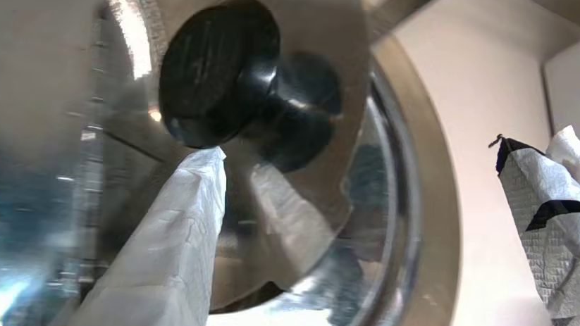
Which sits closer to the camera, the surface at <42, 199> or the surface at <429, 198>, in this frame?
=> surface at <42, 199>
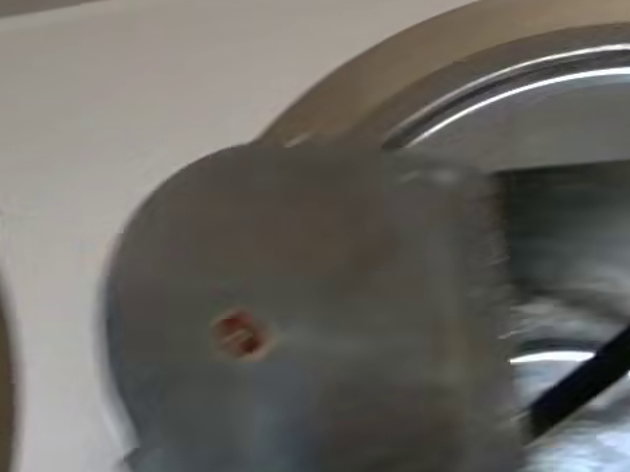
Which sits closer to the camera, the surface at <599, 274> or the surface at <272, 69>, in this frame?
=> surface at <599, 274>
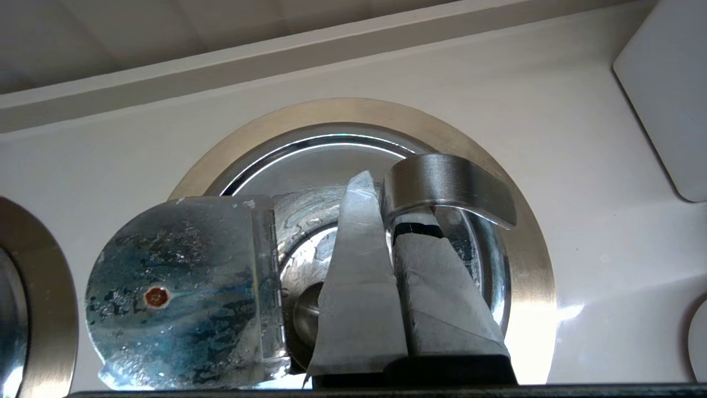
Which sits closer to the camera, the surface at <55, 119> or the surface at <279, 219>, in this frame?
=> surface at <279, 219>
